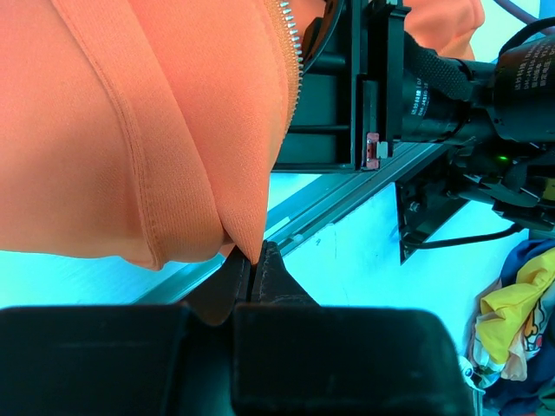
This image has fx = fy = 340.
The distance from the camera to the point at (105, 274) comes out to 22.4cm.
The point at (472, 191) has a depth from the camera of 38.2cm.
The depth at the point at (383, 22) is 18.0cm.
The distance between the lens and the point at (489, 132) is 22.1cm.
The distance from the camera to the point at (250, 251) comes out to 12.1cm.
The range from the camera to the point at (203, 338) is 4.4cm.
